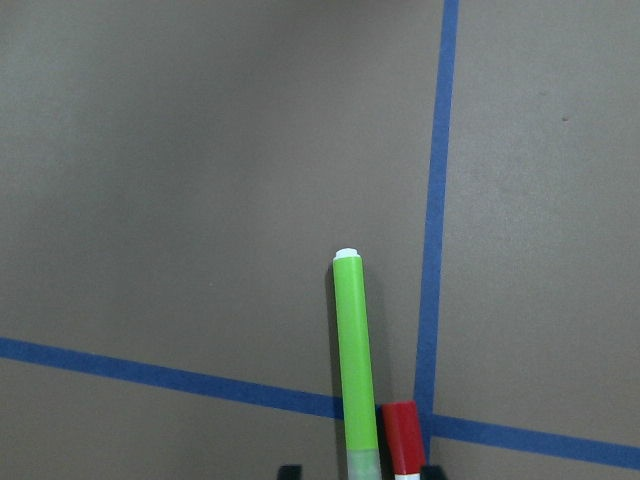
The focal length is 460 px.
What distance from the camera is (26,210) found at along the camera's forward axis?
0.272m

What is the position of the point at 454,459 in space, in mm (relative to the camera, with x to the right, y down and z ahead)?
(64, 106, 220)

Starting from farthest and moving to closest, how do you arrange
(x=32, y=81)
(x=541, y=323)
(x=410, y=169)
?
1. (x=32, y=81)
2. (x=410, y=169)
3. (x=541, y=323)

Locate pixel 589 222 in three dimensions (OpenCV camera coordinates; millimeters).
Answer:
(152, -9, 260)

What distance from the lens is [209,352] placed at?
24.0cm

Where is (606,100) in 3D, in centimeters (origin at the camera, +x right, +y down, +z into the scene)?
(17.9, -8.6, 28.7)

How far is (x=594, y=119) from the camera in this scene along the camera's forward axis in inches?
11.13

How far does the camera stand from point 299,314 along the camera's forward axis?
0.807ft

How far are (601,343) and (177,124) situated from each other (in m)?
0.271

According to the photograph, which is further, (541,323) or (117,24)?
(117,24)

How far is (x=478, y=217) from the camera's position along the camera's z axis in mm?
262

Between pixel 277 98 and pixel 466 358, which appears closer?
pixel 466 358

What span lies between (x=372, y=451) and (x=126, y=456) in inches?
4.69

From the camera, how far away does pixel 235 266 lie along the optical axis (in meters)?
0.256

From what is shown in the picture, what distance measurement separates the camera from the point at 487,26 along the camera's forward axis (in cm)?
31.0

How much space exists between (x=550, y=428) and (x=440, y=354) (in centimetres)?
6.1

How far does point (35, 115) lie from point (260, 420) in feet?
0.780

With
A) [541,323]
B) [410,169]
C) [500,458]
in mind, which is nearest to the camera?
[500,458]

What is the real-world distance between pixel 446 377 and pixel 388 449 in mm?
45

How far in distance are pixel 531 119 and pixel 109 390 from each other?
28.6cm

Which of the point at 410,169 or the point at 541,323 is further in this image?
the point at 410,169

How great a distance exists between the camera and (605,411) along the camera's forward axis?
0.225 meters

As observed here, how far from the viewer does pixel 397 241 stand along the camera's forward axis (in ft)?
0.849
